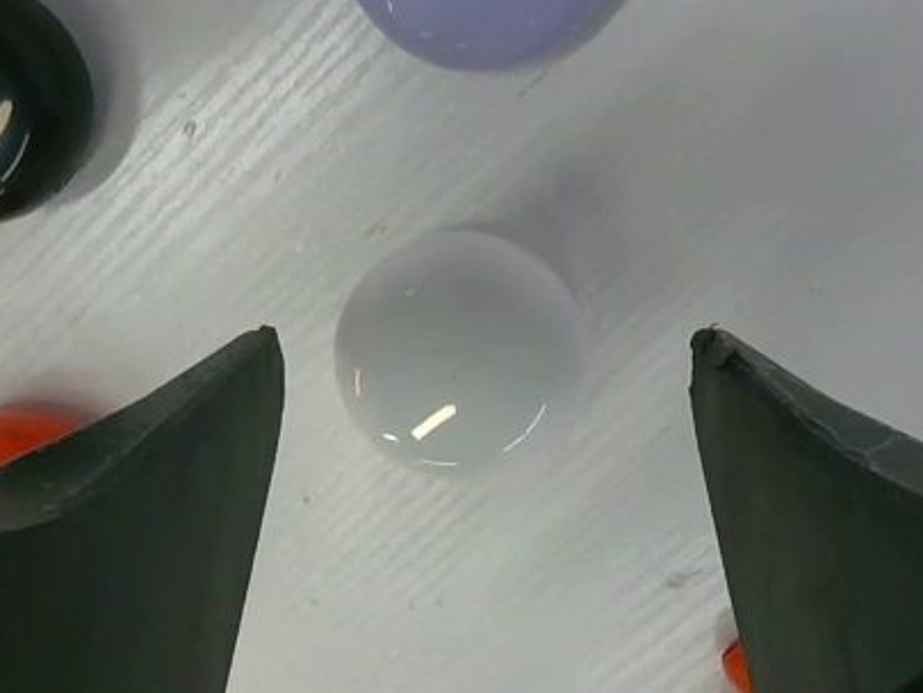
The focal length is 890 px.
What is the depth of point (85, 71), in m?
0.173
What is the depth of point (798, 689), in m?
0.099
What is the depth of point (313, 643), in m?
0.203
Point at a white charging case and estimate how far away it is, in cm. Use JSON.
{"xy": [459, 349], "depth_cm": 17.8}
